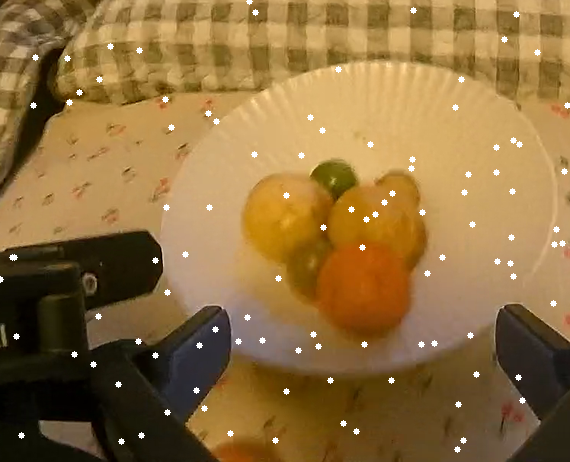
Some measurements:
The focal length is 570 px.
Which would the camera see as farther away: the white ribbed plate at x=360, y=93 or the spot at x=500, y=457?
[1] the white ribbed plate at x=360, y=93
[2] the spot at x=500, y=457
1

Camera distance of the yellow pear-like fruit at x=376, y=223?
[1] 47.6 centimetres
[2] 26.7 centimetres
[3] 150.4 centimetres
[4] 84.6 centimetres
2

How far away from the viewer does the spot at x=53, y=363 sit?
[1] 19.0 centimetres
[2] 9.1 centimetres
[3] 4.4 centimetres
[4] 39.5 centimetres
2

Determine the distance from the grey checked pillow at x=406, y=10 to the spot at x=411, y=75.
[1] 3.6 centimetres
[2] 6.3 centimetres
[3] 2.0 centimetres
2

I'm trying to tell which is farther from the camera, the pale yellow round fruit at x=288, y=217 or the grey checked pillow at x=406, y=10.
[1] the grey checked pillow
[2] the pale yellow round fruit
1

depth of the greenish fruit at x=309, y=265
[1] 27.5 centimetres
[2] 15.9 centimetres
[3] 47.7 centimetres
1

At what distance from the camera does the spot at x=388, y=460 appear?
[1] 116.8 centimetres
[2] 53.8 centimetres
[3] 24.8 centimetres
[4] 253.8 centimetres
3

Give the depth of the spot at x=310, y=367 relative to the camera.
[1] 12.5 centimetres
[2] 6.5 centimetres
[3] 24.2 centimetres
3

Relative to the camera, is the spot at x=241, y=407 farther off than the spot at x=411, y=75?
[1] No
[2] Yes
1

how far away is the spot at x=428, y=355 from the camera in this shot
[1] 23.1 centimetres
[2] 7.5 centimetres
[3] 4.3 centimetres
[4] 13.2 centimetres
1

